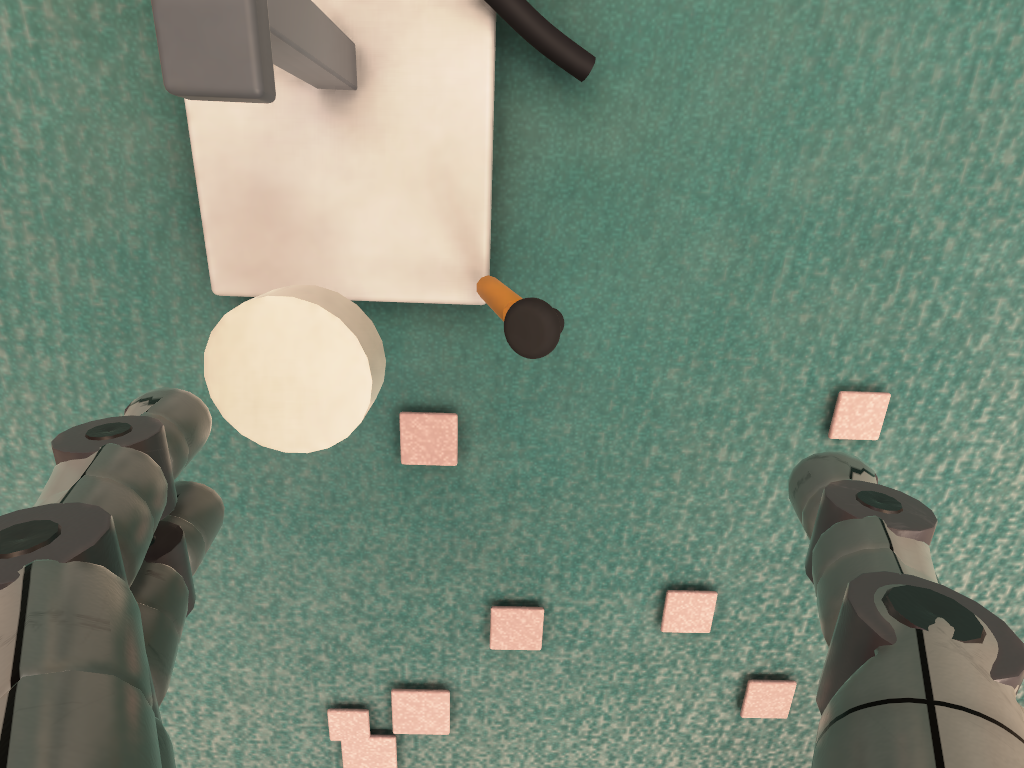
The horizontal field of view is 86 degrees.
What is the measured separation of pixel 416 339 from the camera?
0.261 metres

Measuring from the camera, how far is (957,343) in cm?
26.5

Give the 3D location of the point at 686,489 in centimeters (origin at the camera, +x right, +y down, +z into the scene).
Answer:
(9.3, 5.6, 29.0)

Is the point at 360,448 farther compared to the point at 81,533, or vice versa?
the point at 360,448

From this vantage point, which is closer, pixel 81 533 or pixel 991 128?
pixel 81 533

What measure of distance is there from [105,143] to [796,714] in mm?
485

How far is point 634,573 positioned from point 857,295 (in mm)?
183

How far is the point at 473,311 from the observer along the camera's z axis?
257 millimetres

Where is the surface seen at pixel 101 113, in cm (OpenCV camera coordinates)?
(-17.1, -11.3, 22.7)

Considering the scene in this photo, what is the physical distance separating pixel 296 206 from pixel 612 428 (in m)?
0.178

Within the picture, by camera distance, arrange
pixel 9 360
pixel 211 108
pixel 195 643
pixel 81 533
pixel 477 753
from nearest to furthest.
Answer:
1. pixel 81 533
2. pixel 211 108
3. pixel 9 360
4. pixel 195 643
5. pixel 477 753

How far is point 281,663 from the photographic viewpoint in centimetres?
32.6

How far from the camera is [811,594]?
31.4 centimetres

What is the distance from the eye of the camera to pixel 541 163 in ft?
0.773

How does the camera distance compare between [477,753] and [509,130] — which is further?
[477,753]

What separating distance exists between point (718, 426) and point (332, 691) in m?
0.278

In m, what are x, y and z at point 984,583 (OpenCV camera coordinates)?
(0.272, 0.115, 0.314)

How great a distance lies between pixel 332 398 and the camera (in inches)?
6.74

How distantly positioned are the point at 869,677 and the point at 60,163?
31.7 centimetres

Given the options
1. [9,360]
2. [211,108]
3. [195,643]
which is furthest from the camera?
[195,643]

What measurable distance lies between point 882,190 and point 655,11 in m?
0.126

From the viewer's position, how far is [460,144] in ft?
0.710

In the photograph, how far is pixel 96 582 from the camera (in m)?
0.061
